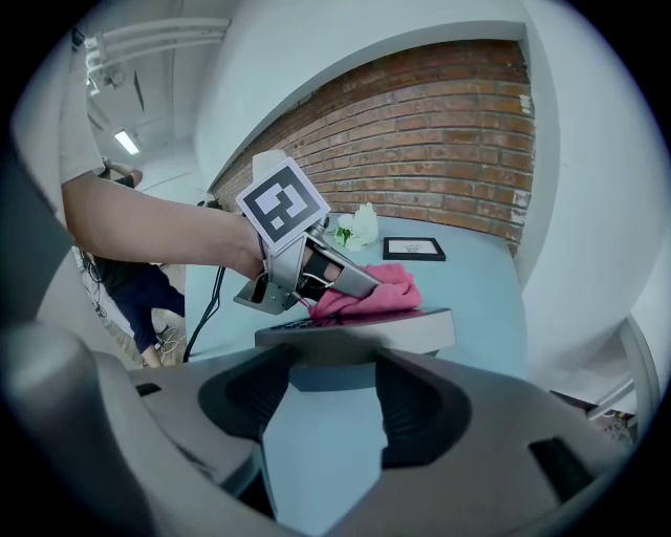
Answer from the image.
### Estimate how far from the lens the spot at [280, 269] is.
13.6 cm

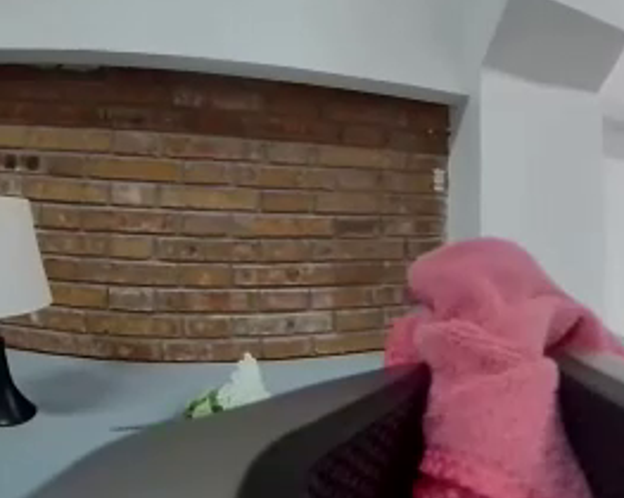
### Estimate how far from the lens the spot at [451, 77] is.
73.7 cm

